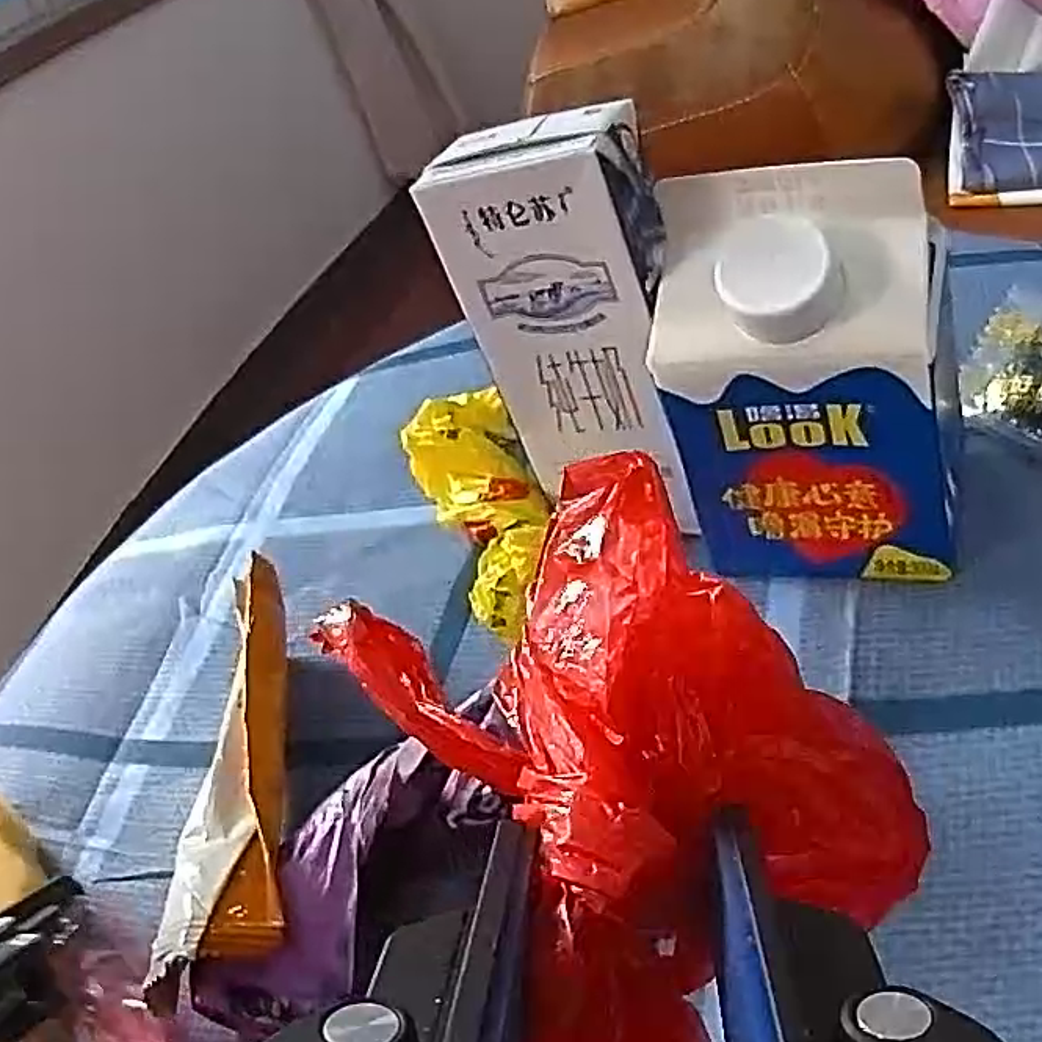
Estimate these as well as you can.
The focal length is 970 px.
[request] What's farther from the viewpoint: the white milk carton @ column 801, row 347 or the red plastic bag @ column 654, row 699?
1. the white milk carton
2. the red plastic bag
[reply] 1.
